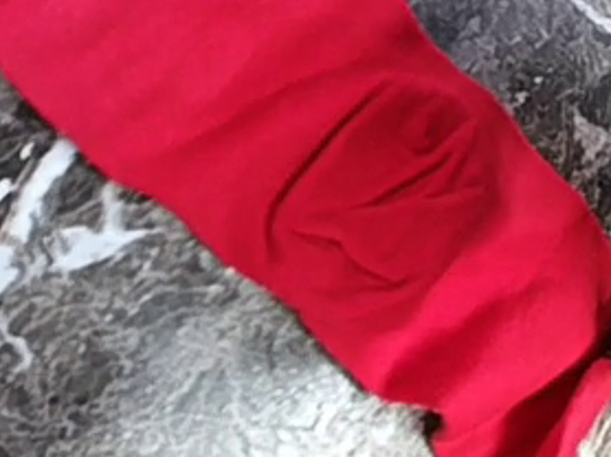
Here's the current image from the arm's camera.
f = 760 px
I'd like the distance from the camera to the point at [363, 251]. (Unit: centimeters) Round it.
17 cm
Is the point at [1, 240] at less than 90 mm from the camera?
no
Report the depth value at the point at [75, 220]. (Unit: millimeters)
154 mm
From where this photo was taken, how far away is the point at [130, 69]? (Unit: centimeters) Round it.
15 cm
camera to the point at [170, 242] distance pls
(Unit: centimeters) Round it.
16 cm
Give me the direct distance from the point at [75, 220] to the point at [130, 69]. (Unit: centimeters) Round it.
3 cm
